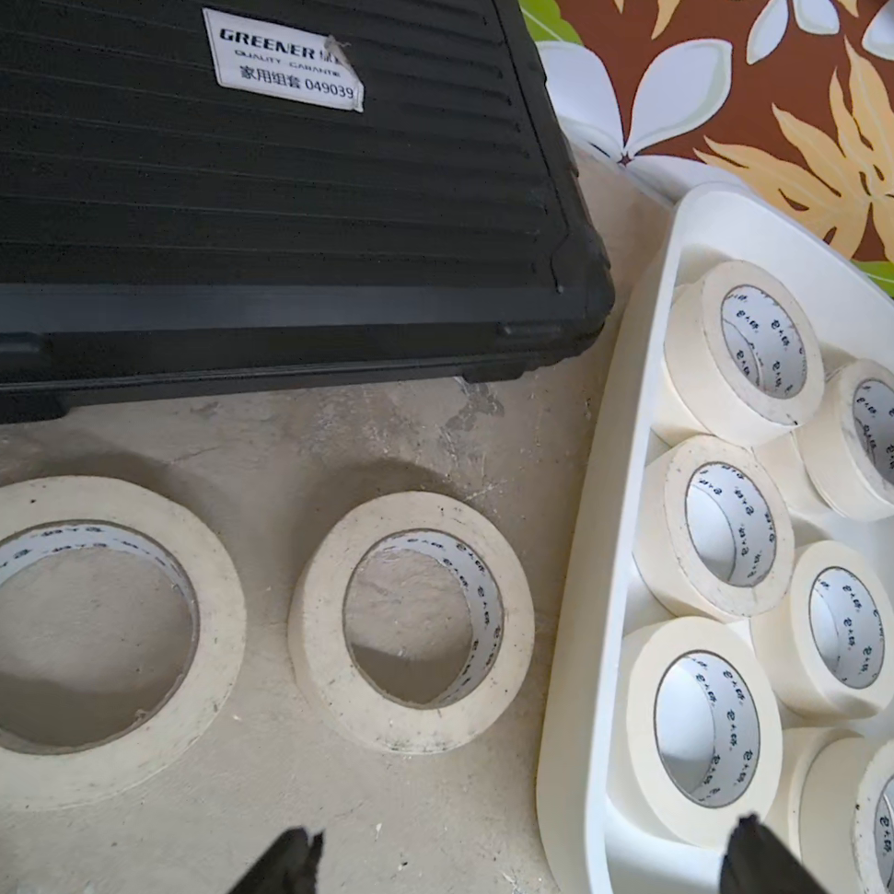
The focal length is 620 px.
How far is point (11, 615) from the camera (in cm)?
24.8
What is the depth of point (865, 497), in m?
0.442
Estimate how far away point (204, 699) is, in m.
0.242
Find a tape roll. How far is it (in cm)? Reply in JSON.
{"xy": [426, 525], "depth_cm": 30.6}
